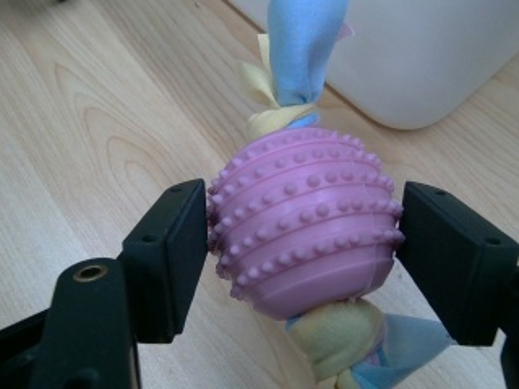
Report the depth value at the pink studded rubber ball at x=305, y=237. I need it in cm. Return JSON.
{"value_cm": 8.1}
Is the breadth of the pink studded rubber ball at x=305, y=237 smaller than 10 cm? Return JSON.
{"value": true}
